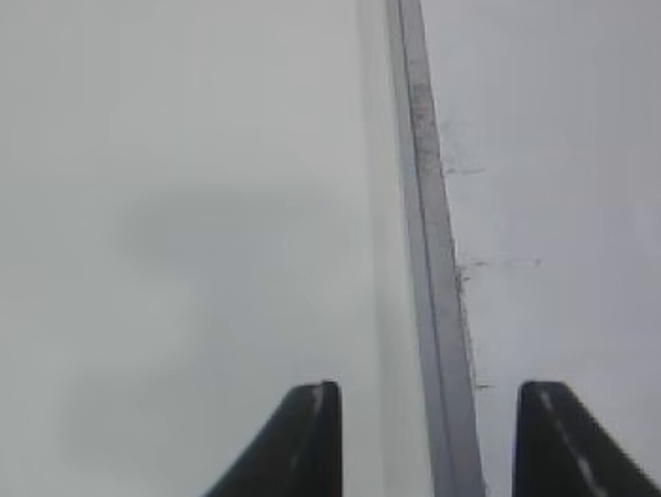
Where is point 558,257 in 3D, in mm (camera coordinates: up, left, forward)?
(-4, -84, 335)

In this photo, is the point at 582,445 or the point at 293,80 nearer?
the point at 582,445

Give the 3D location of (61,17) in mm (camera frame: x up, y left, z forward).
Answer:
(106, 122, 434)

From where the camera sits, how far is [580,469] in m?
0.092

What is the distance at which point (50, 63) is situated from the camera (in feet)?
1.366

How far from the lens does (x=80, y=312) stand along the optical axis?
0.338 metres

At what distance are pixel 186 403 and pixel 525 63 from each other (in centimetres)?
20.5

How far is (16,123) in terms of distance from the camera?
395 mm

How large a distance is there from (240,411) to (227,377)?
0.046 ft

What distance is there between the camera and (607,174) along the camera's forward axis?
1.173ft

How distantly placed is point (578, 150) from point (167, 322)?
17.3cm

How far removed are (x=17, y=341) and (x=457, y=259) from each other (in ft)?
0.510

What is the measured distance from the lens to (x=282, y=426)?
0.103m

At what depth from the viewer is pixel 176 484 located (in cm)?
29.8

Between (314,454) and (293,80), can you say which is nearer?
(314,454)

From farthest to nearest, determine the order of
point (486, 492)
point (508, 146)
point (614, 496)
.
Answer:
point (508, 146) → point (486, 492) → point (614, 496)

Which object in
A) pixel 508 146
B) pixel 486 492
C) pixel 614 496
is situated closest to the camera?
pixel 614 496

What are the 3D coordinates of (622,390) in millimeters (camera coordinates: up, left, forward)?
(-47, -97, 303)

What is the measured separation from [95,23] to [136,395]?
0.194m

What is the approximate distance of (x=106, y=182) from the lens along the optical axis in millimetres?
374

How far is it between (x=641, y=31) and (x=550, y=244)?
0.429 feet

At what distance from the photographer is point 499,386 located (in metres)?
0.307

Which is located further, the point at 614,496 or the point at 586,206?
the point at 586,206
